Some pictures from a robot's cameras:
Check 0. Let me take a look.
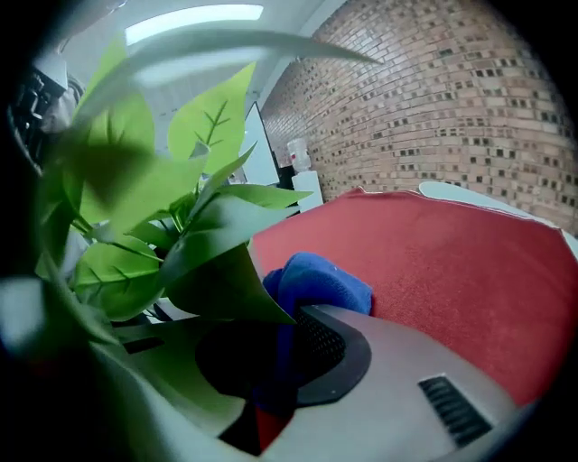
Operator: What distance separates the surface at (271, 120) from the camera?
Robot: 2.80 m
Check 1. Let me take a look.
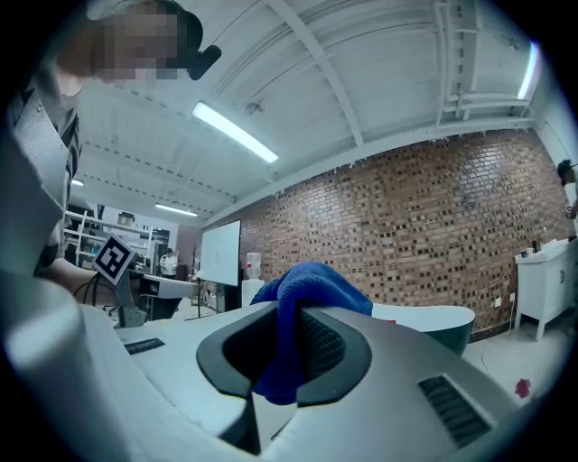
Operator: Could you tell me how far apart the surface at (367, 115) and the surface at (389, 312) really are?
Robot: 2.97 m
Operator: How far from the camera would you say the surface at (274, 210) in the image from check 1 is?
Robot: 3.15 m
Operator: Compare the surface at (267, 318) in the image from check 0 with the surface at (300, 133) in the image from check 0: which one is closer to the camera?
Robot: The surface at (267, 318) in the image from check 0
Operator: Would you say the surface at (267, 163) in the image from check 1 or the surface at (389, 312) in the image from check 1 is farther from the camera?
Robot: The surface at (267, 163) in the image from check 1
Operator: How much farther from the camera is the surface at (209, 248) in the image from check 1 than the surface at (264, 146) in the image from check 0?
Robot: 1.10 m
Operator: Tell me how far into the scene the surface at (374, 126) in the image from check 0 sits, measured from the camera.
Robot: 1.09 m
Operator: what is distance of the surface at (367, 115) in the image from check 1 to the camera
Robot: 1.69 m
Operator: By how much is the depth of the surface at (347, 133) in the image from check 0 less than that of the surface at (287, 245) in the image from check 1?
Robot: 1.26 m
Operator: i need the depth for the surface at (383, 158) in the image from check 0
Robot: 1.19 m
